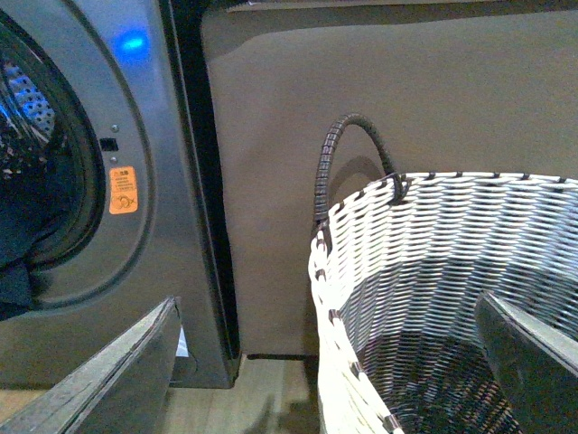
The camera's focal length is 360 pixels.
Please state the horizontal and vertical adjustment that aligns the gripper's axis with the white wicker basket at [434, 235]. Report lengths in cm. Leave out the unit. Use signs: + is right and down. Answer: 17.6, 17.5
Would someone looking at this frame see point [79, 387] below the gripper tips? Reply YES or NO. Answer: YES
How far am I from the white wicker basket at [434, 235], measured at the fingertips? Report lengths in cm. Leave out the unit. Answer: 39.8
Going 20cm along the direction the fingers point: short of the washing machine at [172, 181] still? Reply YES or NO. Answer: YES
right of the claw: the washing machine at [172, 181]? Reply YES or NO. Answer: NO
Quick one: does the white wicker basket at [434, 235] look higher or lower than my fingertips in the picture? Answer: higher
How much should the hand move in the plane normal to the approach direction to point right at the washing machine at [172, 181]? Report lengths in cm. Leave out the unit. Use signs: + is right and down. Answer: -14.6, 10.0
